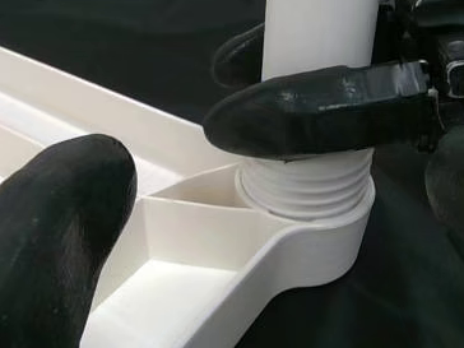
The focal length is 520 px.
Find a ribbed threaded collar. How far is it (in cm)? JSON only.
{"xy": [305, 195], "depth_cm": 17.7}
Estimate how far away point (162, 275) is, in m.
0.19
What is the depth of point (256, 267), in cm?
17.3
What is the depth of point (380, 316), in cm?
19.5
